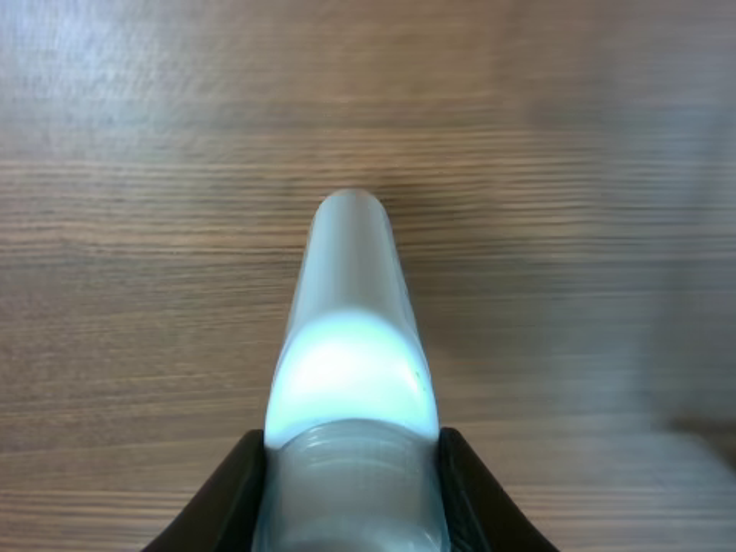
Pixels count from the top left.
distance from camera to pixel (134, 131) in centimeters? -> 17.7 centimetres
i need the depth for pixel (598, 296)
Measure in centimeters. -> 21.2 centimetres
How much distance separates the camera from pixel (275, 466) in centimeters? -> 8.0 centimetres
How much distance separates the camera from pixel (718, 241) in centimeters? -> 20.6 centimetres
